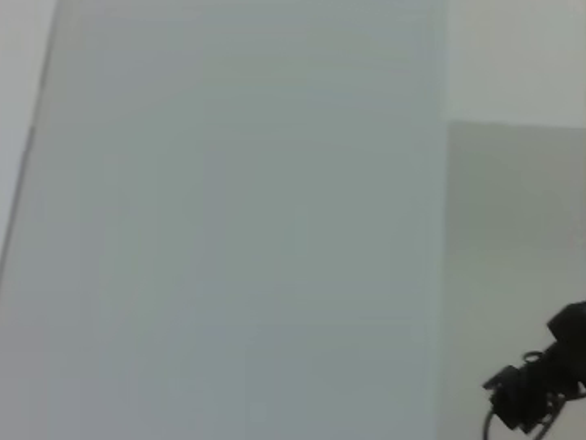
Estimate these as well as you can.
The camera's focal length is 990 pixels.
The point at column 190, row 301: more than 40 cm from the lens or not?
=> yes
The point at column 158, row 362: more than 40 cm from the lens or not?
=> yes
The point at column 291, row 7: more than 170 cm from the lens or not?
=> no
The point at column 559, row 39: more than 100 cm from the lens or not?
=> yes
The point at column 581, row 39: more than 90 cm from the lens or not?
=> yes
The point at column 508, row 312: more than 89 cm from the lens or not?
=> yes
